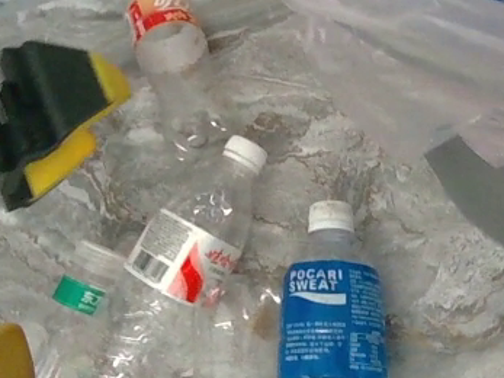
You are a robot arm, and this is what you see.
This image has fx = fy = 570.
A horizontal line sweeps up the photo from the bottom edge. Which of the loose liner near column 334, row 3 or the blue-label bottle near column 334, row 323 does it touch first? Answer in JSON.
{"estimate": "the blue-label bottle"}
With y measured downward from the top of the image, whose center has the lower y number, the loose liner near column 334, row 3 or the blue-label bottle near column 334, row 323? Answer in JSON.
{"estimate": "the loose liner"}
